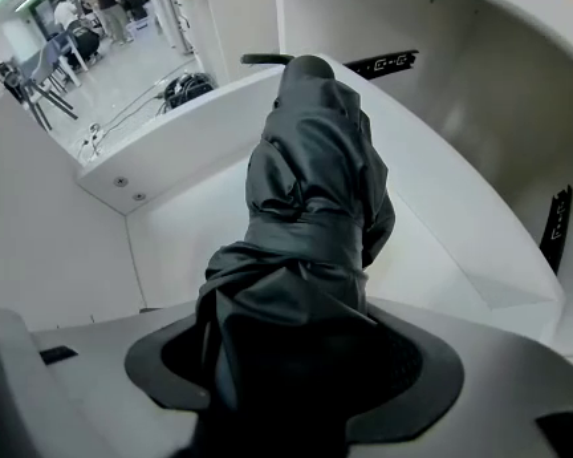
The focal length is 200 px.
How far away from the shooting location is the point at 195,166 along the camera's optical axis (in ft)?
0.674

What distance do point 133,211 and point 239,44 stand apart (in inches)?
27.38

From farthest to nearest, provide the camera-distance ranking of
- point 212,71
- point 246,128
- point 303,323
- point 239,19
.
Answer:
1. point 212,71
2. point 239,19
3. point 246,128
4. point 303,323

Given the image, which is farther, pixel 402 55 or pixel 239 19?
pixel 239 19

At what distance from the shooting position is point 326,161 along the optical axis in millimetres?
80

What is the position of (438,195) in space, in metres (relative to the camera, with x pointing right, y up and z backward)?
(0.124, 0.024, -0.138)

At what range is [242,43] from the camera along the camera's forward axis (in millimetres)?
523

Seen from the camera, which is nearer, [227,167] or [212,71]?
[227,167]

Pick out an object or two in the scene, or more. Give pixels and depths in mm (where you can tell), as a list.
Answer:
- white drawer (500, 202)
- folded black umbrella (308, 202): 83 mm

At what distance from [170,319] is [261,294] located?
0.146ft

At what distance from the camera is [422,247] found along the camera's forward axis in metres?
0.165

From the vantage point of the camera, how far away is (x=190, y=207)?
0.672 feet

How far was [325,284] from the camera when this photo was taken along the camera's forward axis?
0.266 feet

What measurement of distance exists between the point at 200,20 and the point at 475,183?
1029 mm

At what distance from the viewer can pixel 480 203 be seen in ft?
0.349

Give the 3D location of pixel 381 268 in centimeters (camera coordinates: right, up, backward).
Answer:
(8.3, -3.7, -16.8)

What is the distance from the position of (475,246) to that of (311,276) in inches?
5.73

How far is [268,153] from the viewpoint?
3.34 inches
